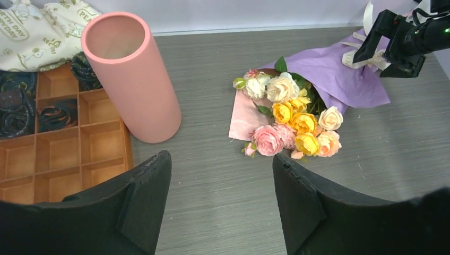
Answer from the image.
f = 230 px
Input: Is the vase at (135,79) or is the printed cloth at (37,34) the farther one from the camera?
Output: The printed cloth, it's more distant.
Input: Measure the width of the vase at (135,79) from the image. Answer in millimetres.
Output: Approximately 96 mm.
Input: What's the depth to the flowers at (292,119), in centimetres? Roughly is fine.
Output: Approximately 50 cm.
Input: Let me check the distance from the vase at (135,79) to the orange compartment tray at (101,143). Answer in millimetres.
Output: Around 264 mm, point to point.
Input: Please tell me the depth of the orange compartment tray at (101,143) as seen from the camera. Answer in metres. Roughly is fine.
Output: Its depth is about 0.51 m.
